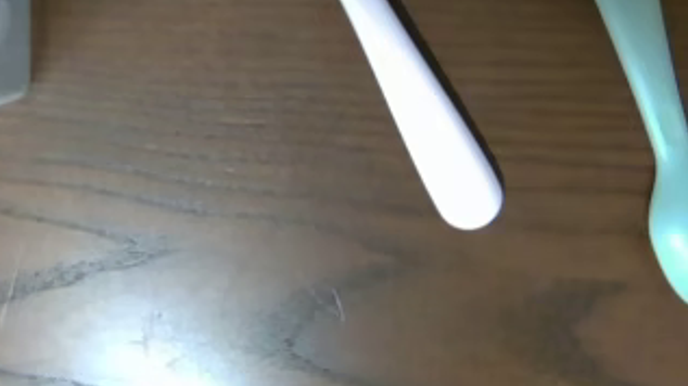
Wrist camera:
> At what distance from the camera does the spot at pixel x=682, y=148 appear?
25.1 cm.
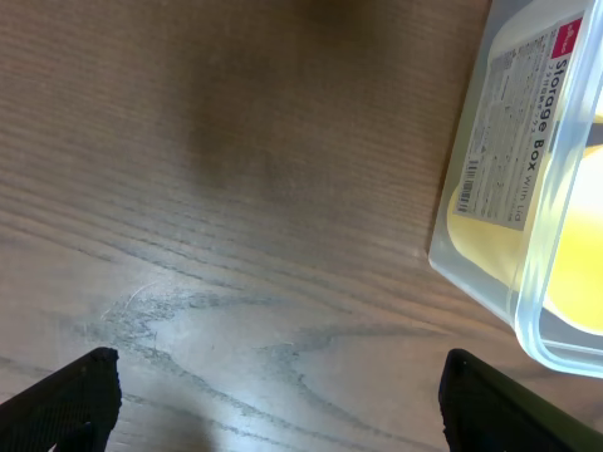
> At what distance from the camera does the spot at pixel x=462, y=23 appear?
22.7 cm.
